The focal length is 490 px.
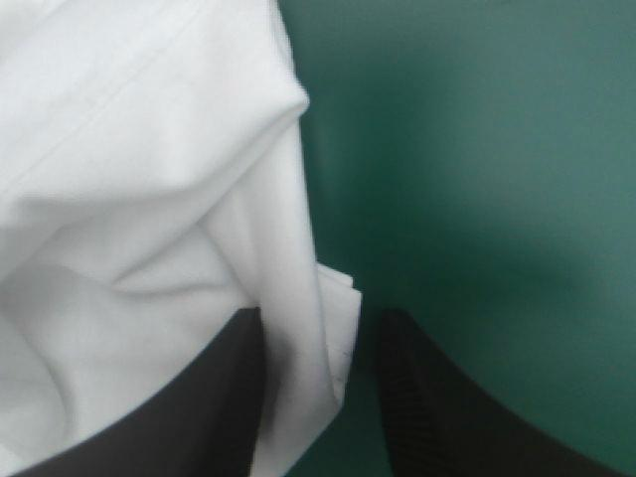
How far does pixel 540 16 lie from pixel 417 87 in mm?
28

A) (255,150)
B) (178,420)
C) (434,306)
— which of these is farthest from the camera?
(434,306)

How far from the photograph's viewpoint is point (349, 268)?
120 mm

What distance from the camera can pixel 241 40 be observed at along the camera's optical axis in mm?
91

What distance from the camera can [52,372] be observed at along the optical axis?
4.68 inches

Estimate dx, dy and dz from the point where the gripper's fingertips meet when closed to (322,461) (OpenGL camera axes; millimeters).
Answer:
(0, -35, -12)

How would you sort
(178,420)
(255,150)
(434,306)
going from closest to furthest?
(178,420), (255,150), (434,306)

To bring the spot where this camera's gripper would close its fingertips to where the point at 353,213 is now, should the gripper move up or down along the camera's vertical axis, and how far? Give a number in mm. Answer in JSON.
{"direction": "up", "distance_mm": 33}

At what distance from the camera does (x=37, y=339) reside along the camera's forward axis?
0.377ft

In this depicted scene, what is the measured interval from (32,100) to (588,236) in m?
0.115

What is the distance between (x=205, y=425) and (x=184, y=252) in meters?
0.049

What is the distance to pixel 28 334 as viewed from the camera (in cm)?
11.4

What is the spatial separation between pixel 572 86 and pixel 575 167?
0.056 ft

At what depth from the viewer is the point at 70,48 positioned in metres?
0.087

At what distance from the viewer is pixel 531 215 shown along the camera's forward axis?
111 mm

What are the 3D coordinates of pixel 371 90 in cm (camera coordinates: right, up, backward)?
(1.2, 2.8, -10.9)

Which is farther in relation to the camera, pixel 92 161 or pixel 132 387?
pixel 132 387

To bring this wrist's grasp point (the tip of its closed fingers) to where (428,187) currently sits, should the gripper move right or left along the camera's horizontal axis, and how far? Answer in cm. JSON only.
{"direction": "right", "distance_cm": 2.4}

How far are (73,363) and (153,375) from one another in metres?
0.019

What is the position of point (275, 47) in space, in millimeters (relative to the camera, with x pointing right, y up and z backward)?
(-8, 31, -92)

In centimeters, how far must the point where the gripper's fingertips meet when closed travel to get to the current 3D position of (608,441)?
7.5

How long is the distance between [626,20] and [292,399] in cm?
10.9

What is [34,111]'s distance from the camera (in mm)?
84

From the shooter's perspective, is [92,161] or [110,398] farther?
[110,398]

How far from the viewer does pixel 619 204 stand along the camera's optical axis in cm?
10.9

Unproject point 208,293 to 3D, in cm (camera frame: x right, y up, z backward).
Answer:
(-2.6, -1.9, -11.7)

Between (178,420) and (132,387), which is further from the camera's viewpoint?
(132,387)
